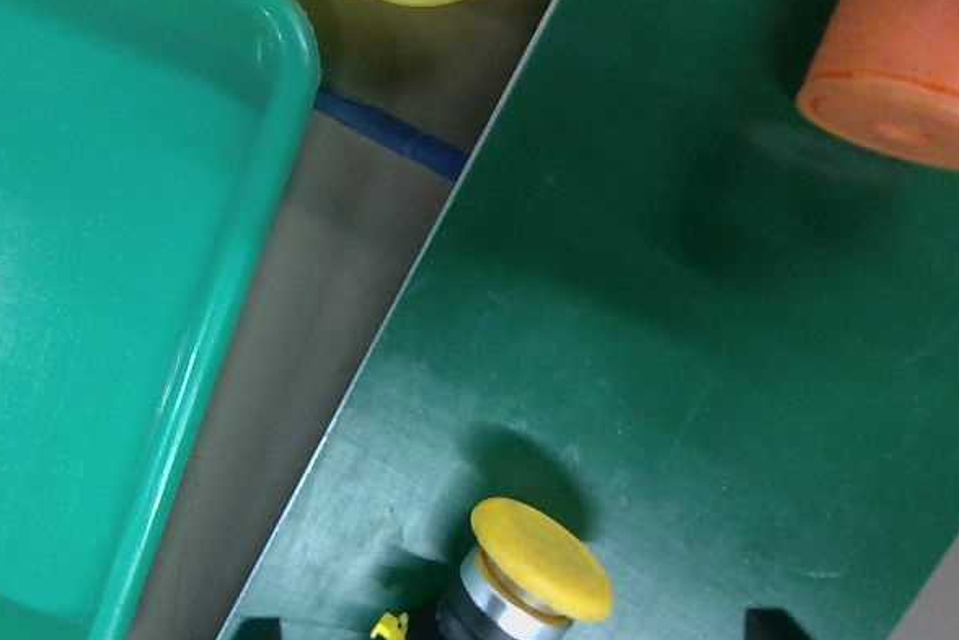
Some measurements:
If the orange cylinder located at (x=889, y=77) should be pushed away from the yellow button located at (x=525, y=544), do the fingers go on its right or left side in the camera image? Answer: left
A gripper sweeps horizontally across the image from the right edge to the left edge. Which does it pass first, the yellow button located at (x=525, y=544) or the orange cylinder located at (x=889, y=77)? Answer: the orange cylinder
Suppose a fan blew on the shallow green plastic tray located at (x=116, y=110) from the side that faces away from the centre of the picture. Which way would it get pushed, left or right? Answer: right
If only the left half of the picture were blacked out, would the shallow green plastic tray located at (x=116, y=110) be mostly blacked out too? Answer: yes
